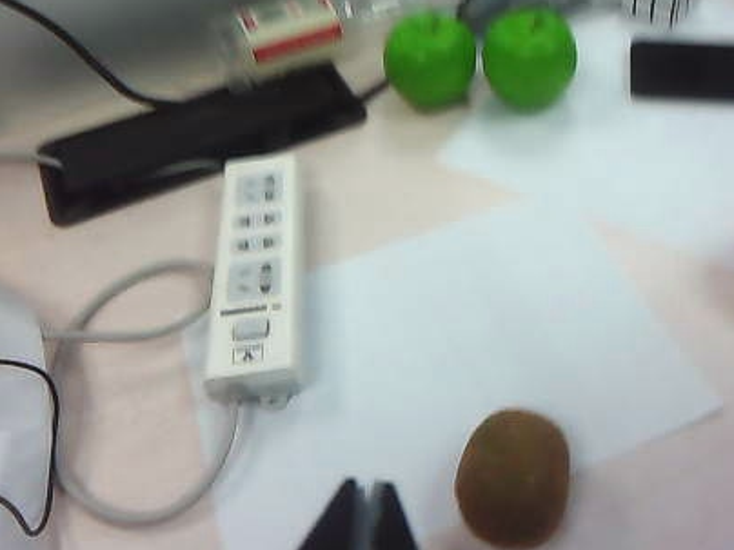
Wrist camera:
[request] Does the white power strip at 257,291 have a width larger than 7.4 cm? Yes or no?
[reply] No
